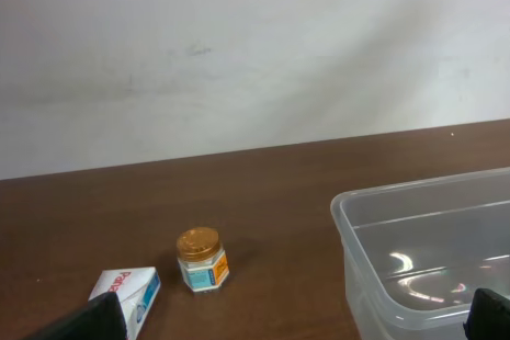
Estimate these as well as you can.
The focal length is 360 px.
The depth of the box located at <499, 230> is 329 millimeters.
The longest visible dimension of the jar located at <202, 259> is 59 millimeters.
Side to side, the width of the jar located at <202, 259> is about 41 millimeters.
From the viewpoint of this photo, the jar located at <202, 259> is 318 millimeters away.
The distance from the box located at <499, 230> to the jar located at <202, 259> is 274 millimeters.
